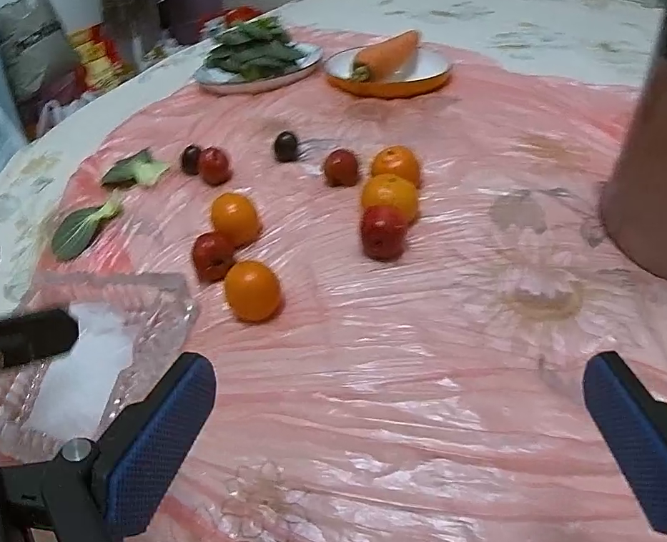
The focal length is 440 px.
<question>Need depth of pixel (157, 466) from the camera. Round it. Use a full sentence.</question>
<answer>Along the camera's viewing axis, pixel (157, 466) is 0.08m out.</answer>
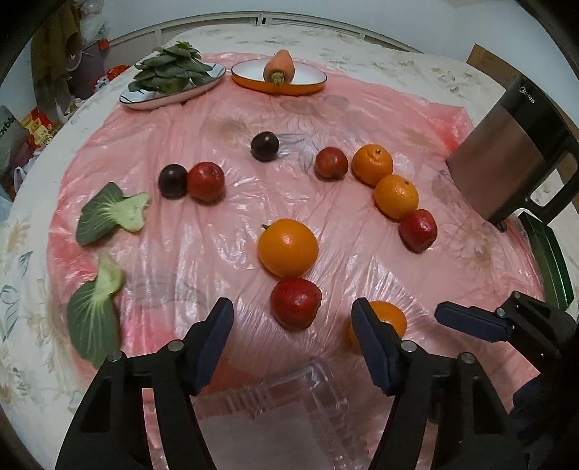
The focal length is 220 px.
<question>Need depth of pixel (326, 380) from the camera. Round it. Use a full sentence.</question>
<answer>Along the camera's viewing axis, pixel (326, 380) is 0.12m out.</answer>
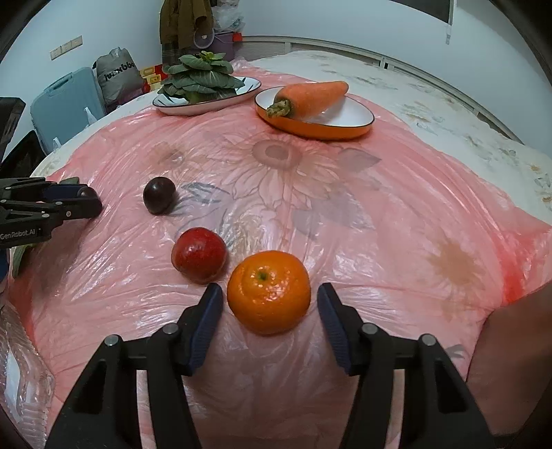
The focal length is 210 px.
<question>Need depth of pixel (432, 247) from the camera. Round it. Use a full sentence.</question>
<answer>Along the camera's viewing axis, pixel (432, 247) is 0.13m out.</answer>
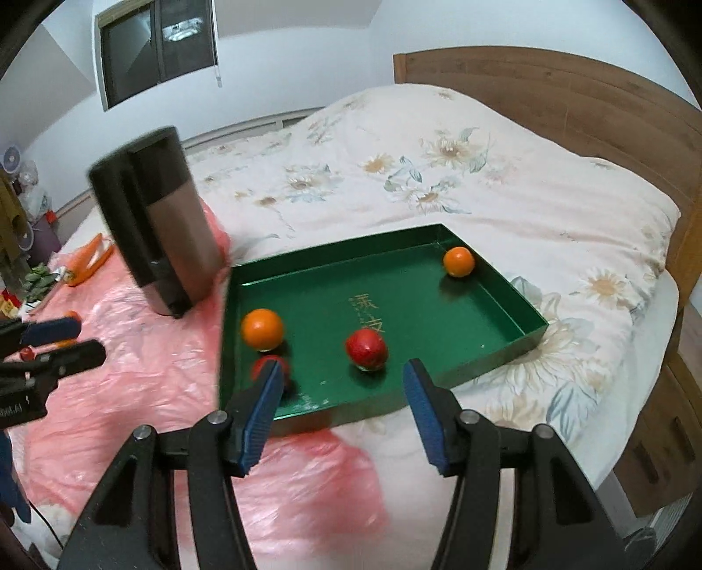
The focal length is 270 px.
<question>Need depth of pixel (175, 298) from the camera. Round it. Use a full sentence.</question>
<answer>Along the camera's viewing axis, pixel (175, 298) is 0.31m out.</answer>
